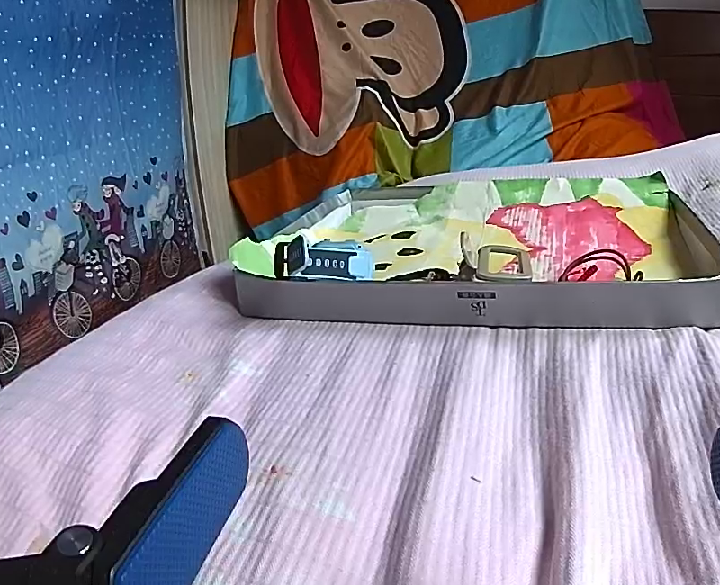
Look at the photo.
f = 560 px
1. Estimate the distance between the camera and the bed near [580, 449].
About 22.7 cm.
2. which is deeper pixel [184, 149] or pixel [383, 353]
Pixel [184, 149] is the more distant one.
3. distance camera pixel [559, 307]
It's 32.3 cm away.
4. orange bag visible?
No.
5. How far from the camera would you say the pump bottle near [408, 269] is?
I don't see a pump bottle.
6. Locate the tray and estimate the distance from the camera (cm).
[490, 304], 33.7 cm
